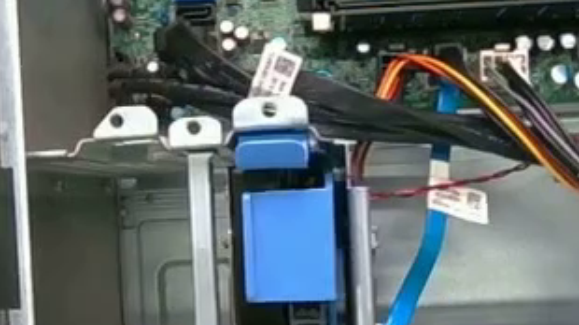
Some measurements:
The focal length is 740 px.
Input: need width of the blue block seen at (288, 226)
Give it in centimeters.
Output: 2.2cm
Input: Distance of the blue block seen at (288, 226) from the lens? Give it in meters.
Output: 0.173m
